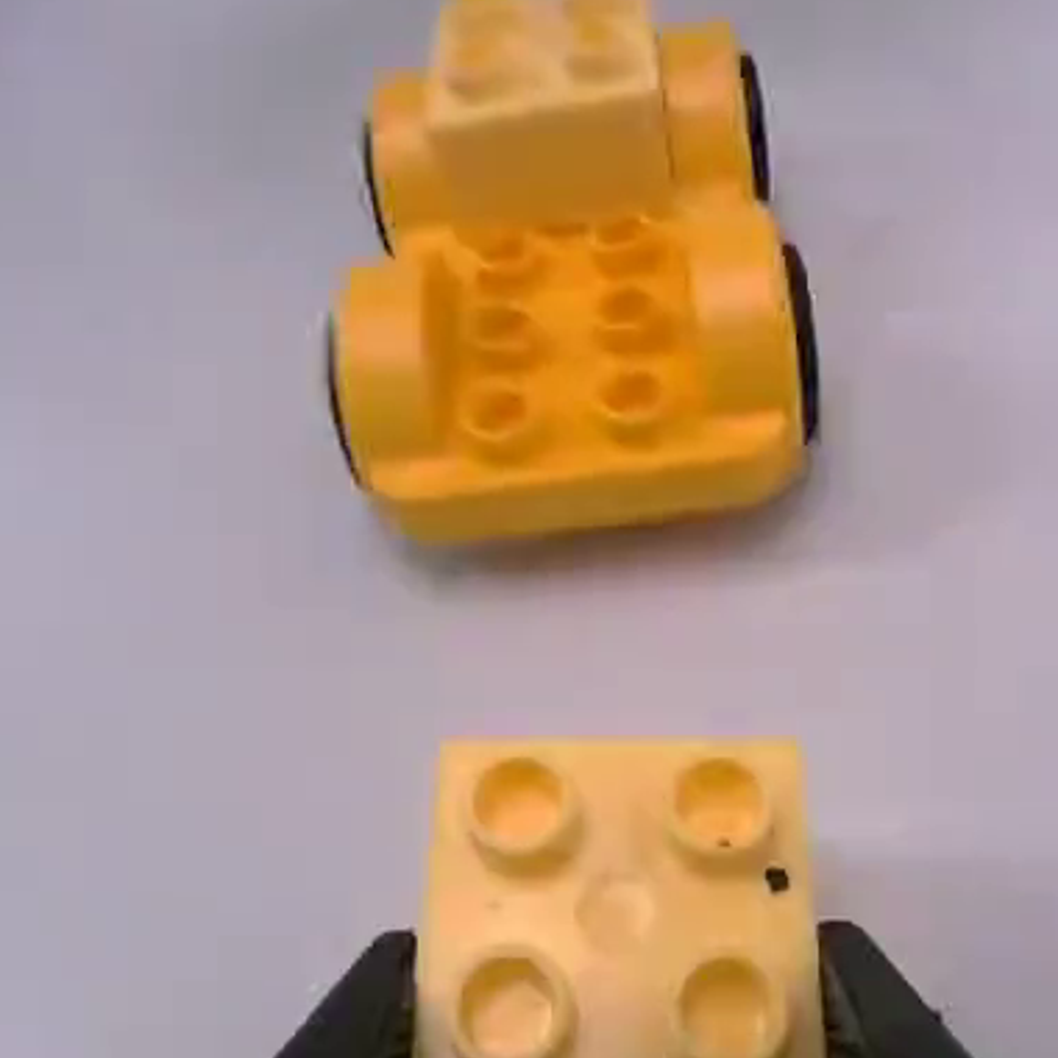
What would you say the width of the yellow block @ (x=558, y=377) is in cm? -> 5.6
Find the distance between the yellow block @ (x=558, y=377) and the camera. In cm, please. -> 13.9
